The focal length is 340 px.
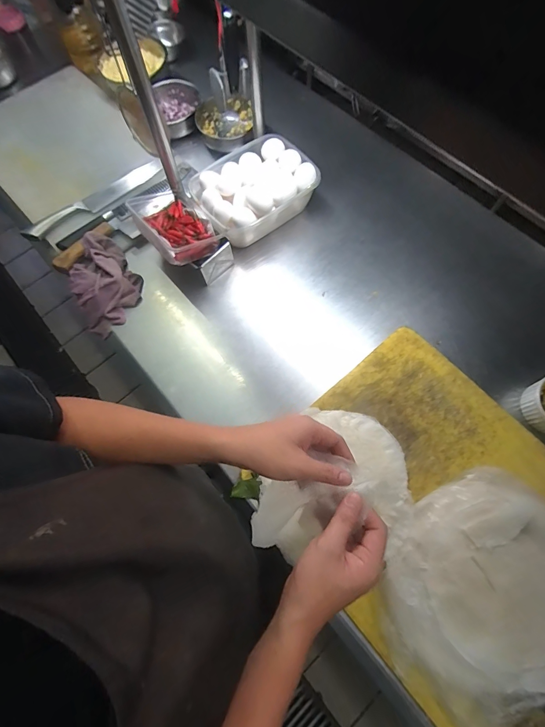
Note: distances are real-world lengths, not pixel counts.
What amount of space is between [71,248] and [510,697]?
96.0cm

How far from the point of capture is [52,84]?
0.896 metres

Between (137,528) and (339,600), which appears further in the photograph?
(339,600)

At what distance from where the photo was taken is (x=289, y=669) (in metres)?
0.314

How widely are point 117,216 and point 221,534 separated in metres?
0.666

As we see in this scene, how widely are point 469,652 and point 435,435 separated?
27.5 cm

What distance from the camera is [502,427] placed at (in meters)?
0.559

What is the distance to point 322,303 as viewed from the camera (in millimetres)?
665

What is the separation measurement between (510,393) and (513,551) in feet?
0.894

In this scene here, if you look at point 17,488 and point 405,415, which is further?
point 405,415

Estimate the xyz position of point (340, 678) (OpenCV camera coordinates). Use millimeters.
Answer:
(226, 1048, 1140)

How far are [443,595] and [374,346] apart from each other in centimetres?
38.3

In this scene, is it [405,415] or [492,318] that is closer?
[405,415]

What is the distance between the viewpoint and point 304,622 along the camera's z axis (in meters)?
0.325

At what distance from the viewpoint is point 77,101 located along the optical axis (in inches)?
36.10

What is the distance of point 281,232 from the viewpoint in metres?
0.726

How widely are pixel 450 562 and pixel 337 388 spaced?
0.285 meters

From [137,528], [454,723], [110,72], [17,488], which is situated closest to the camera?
[17,488]

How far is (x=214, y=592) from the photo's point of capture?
28.6 centimetres

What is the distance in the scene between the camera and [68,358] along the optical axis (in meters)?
1.642

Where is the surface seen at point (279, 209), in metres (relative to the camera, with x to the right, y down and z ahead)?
(0.014, -0.293, 0.648)

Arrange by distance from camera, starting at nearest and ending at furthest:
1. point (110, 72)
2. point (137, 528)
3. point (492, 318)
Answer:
1. point (137, 528)
2. point (492, 318)
3. point (110, 72)

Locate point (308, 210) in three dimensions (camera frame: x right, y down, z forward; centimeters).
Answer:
(7.9, -33.3, 74.4)
